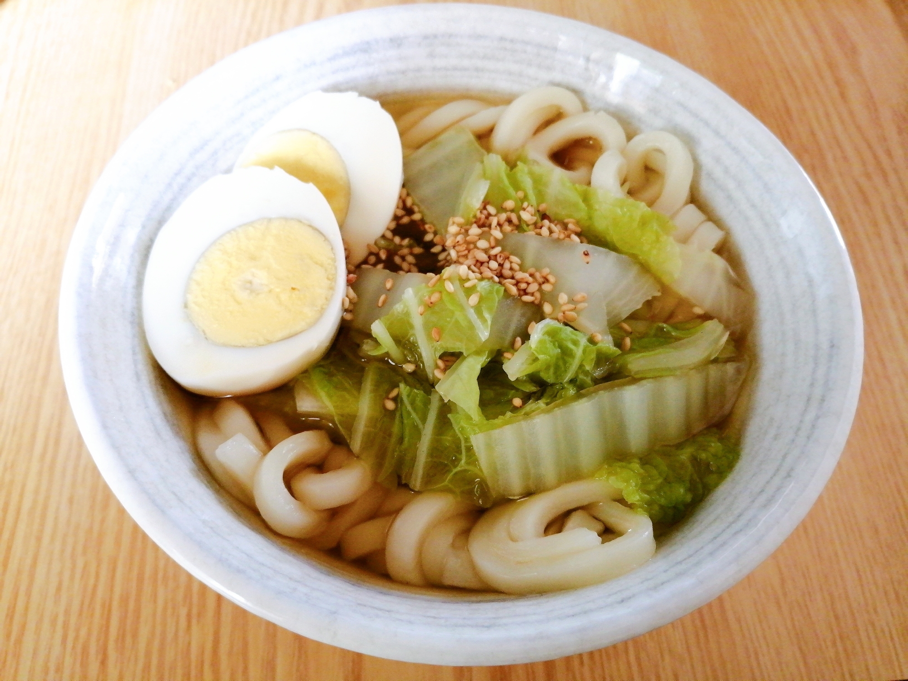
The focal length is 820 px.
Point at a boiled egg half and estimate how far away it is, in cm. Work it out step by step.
Location: (244, 283)
Edges: (195, 390), (293, 178)
Apparent size = √((293 - 195)² + (390 - 178)²) = 234 px
Actual size ≈ 5.4 cm
Distance = focal length × actual size / apparent size = 820 × 5.4 / 234 = 18.9 cm
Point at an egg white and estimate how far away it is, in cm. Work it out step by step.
Location: (180, 263)
Edges: (204, 394), (260, 169)
Apparent size = √((260 - 204)² + (394 - 169)²) = 232 px
Actual size ≈ 5.4 cm
Distance = focal length × actual size / apparent size = 820 × 5.4 / 232 = 19.1 cm
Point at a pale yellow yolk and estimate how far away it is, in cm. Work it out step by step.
Location: (260, 283)
Edges: (189, 318), (331, 249)
Apparent size = √((331 - 189)² + (318 - 249)²) = 158 px
Actual size ≈ 3.6 cm
Distance = focal length × actual size / apparent size = 820 × 3.6 / 158 = 18.7 cm
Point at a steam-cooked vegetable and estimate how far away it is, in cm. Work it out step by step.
Location: (604, 427)
Edges: (484, 468), (742, 378)
Apparent size = √((742 - 484)² + (468 - 378)²) = 273 px
Actual size ≈ 6.2 cm
Distance = focal length × actual size / apparent size = 820 × 6.2 / 273 = 18.6 cm
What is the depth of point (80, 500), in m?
0.190
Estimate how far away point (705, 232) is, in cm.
21.0
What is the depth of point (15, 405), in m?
0.200
